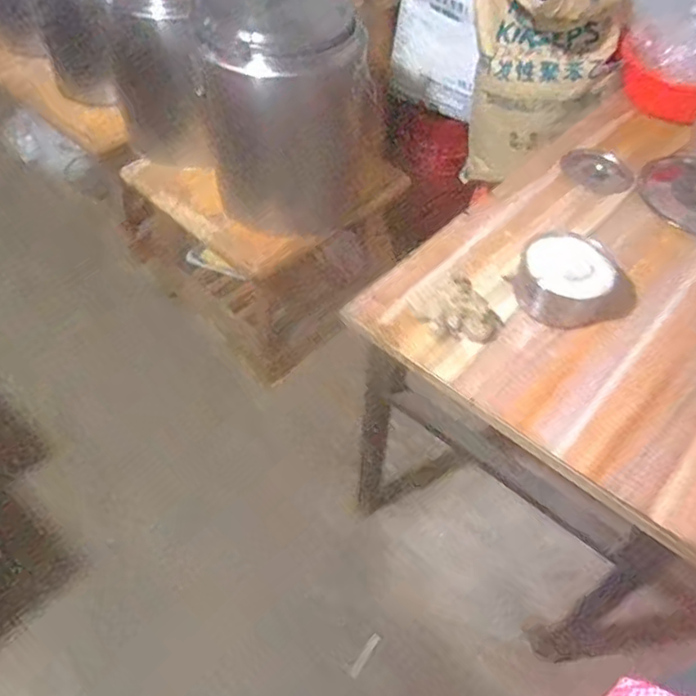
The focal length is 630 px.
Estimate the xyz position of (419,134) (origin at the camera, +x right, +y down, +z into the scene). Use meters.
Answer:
(0.217, -0.644, 1.896)

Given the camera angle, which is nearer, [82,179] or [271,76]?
[271,76]

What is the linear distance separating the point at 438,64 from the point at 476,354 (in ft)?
3.516

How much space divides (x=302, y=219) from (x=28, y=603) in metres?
1.027

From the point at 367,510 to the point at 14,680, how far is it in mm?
793

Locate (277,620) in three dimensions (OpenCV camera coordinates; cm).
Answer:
(-16.3, 63.6, 146.2)

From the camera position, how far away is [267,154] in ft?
4.529

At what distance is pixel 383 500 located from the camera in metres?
1.507

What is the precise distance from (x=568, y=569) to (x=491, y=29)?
1.249 metres

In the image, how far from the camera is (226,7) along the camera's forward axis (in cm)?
120.3

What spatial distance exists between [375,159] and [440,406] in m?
0.702

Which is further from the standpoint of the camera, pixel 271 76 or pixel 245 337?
pixel 245 337

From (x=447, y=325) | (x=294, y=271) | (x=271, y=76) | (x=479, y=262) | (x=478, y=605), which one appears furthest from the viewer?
(x=294, y=271)

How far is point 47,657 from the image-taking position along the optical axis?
132.1cm

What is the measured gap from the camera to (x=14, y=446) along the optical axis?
1523 mm

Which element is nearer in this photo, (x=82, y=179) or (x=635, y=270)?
(x=635, y=270)

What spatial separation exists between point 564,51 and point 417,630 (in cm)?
132.4

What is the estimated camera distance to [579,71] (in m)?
1.329

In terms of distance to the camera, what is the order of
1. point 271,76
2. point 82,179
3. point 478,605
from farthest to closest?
point 82,179
point 478,605
point 271,76

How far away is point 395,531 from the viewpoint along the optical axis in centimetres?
149.6

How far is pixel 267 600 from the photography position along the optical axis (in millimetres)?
1476

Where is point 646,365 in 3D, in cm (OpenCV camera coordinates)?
(44.4, 2.7, 90.8)

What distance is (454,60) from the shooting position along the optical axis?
1.606 meters
